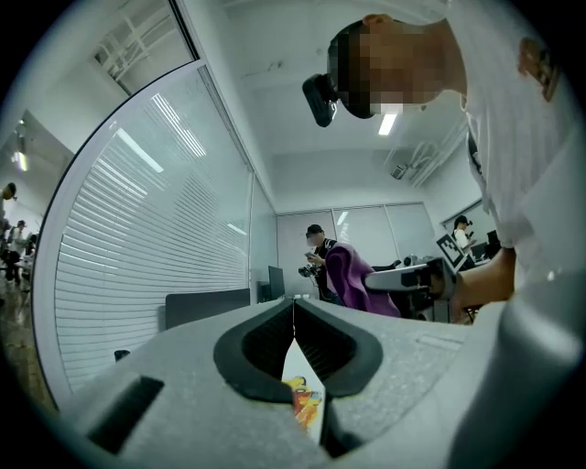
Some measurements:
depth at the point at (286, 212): 2.64 m
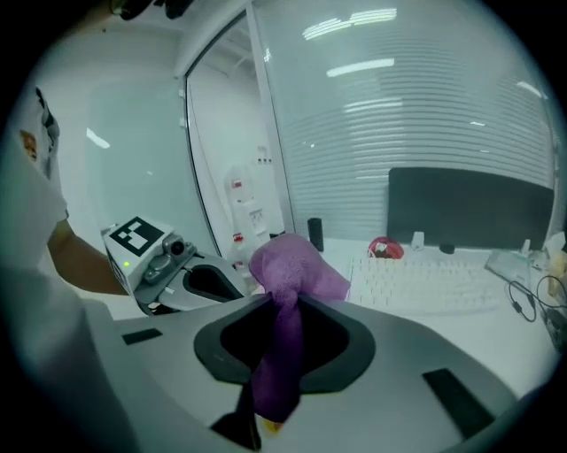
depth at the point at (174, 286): 0.12 m
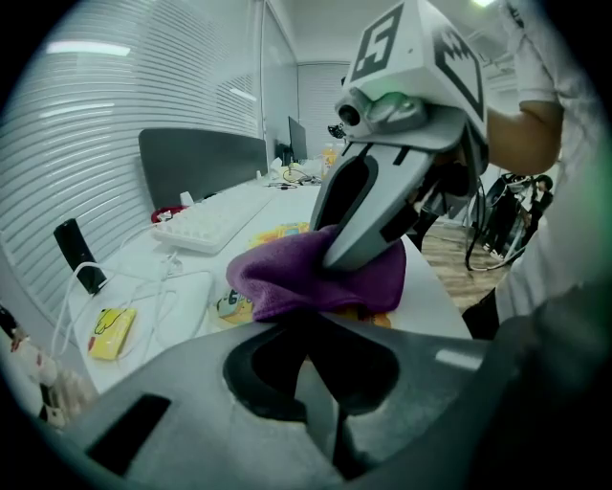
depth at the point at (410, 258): 0.18 m
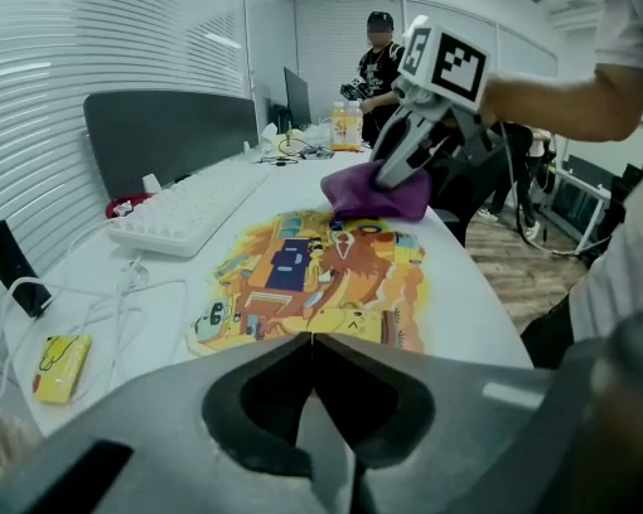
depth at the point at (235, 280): 0.16 m
